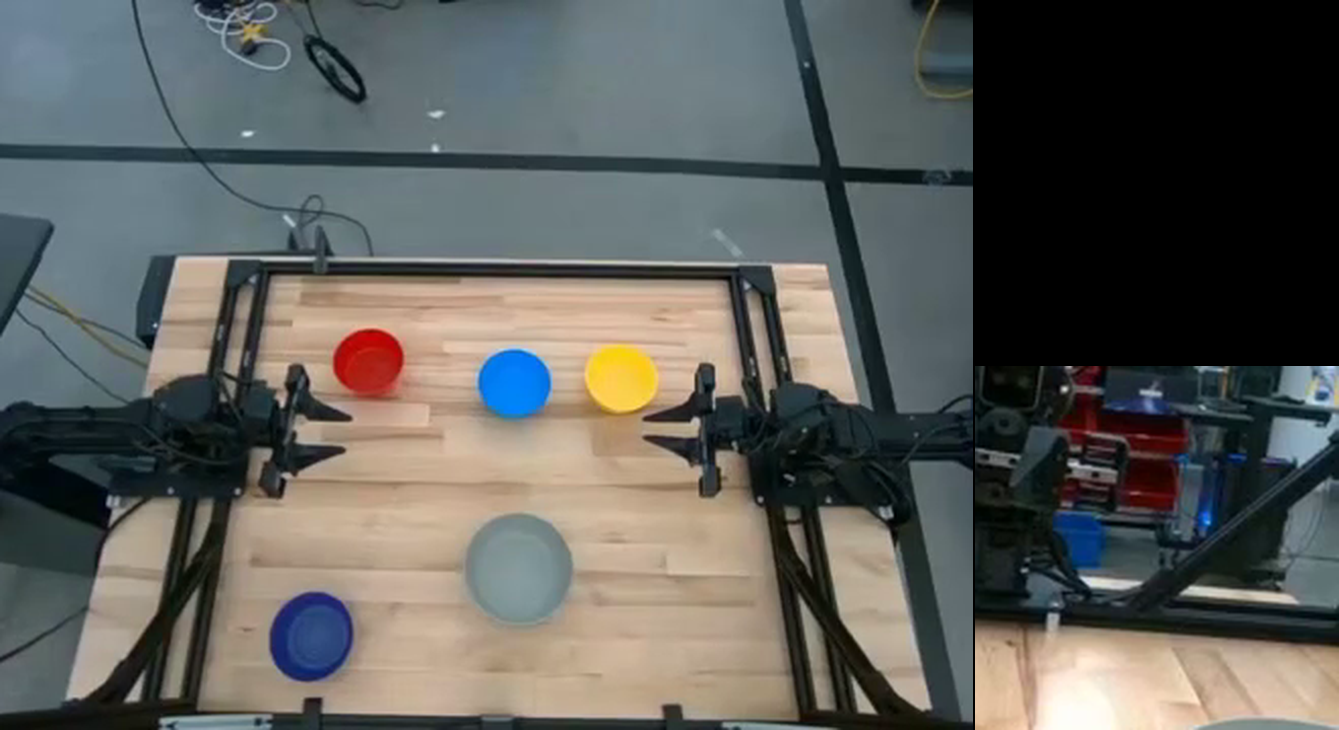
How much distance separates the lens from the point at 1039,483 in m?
0.572

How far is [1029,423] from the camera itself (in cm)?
59.1

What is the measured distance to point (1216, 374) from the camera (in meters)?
4.739

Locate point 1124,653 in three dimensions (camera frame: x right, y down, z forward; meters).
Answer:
(-0.032, 0.098, 0.725)

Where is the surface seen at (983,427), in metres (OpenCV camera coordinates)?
(-0.128, -0.087, 0.577)

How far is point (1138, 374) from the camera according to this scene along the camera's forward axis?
16.137 ft

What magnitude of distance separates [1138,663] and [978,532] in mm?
197

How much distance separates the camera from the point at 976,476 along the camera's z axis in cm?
57.9

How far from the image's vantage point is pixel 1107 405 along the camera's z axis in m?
4.985

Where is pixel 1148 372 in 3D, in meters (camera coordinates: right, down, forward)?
(-0.072, -1.042, 4.910)

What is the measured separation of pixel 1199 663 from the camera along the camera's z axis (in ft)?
2.385

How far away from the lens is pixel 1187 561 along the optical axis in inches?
31.15

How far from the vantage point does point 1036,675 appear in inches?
25.26
